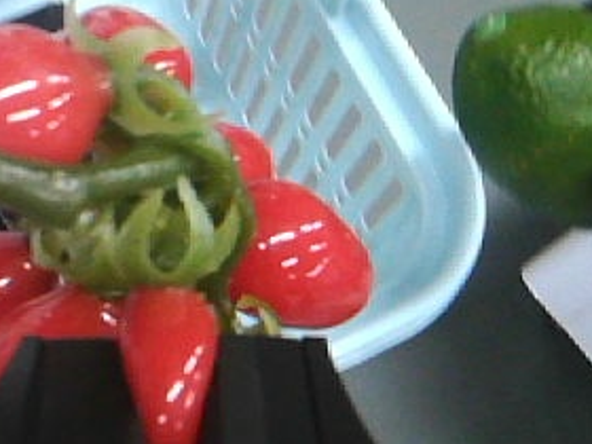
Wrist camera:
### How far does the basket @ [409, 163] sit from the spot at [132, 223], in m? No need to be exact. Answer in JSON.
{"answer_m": 0.33}

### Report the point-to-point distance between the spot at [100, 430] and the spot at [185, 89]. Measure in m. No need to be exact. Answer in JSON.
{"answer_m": 0.05}

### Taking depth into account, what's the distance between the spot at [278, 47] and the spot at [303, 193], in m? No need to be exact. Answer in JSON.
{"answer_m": 0.39}

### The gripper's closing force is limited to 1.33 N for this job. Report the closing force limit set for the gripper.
1.33 N

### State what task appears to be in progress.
Apparently handling a bunch of artificial red produce at a basket

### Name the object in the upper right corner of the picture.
A shiny dark green fruit or vegetable, possibly artificial

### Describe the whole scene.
A bunch of glossy red, artificial-looking fruits or vegetables with green stems fills the left side, in front of a light blue slotted plastic basket. A shiny green item and part of a white object are on the right, over a dark grey surface. Black parts, probably the gripper, show at the bottom edge.

